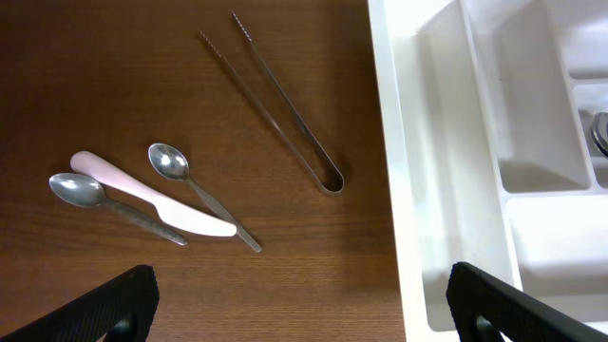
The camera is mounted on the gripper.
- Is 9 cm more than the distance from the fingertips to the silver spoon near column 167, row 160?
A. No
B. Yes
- A.
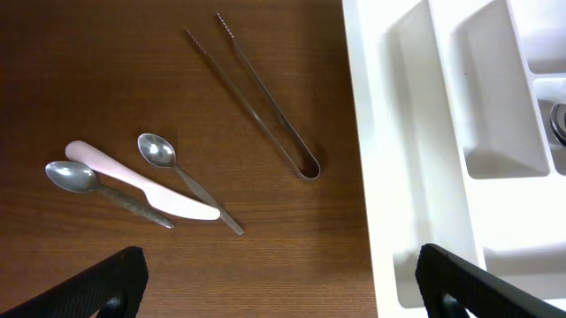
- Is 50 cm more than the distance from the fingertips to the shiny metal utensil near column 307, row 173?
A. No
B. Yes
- B.
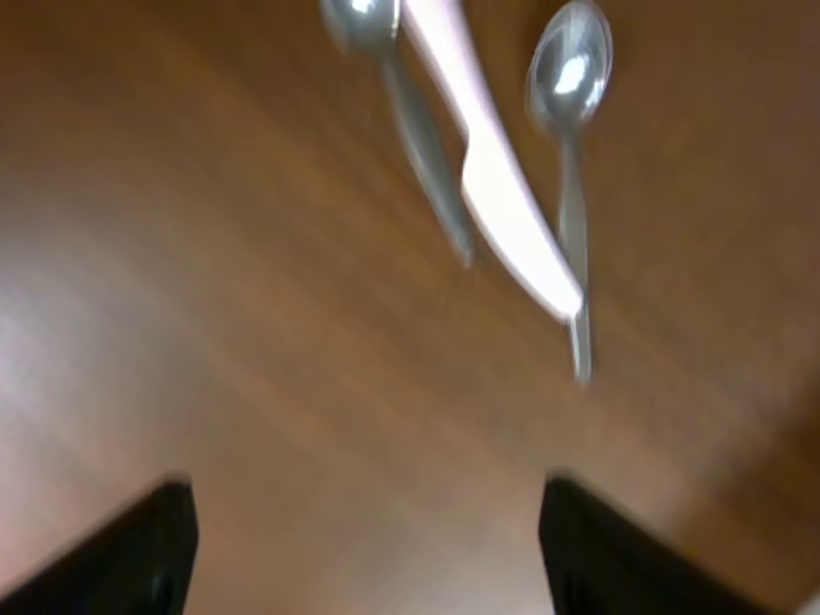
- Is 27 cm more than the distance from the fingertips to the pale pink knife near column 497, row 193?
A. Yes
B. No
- A.
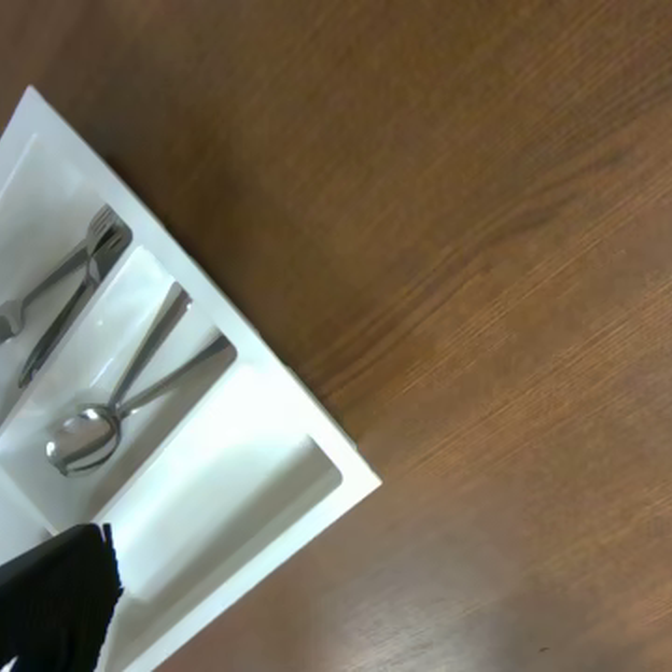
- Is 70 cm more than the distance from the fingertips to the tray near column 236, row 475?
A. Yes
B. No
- A.
